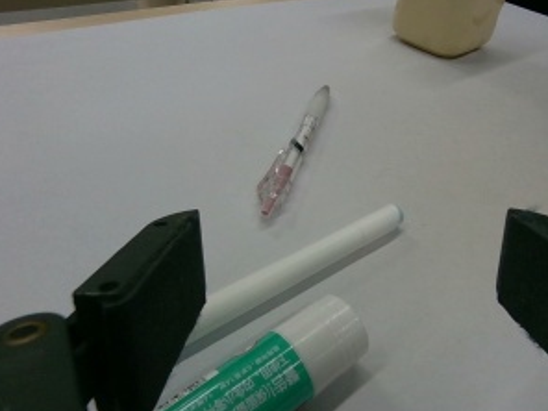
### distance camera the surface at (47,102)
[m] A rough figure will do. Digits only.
0.29

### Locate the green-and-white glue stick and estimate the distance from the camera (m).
(265,374), 0.12 m

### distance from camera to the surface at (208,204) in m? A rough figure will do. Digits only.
0.21

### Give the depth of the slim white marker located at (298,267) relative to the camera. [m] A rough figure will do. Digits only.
0.17

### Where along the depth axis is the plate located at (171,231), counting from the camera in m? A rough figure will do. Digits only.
can't see any plate

